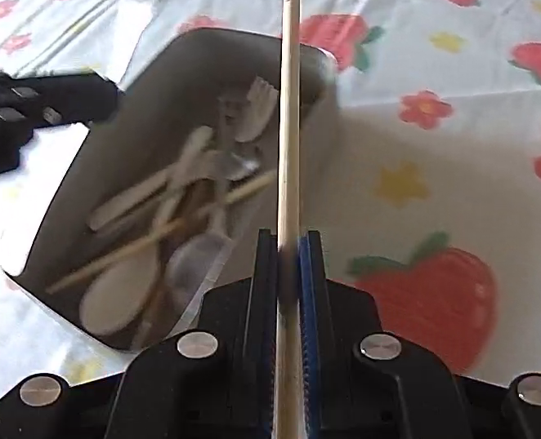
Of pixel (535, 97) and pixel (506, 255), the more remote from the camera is pixel (535, 97).
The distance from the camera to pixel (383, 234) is 0.278 metres.
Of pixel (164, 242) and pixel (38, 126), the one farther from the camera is pixel (164, 242).
